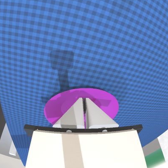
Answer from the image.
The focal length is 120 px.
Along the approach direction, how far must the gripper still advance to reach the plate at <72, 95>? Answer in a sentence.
The forward distance from the fingertips along the tool axis to the plate at <72, 95> is 48 mm.
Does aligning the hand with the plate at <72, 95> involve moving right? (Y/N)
N
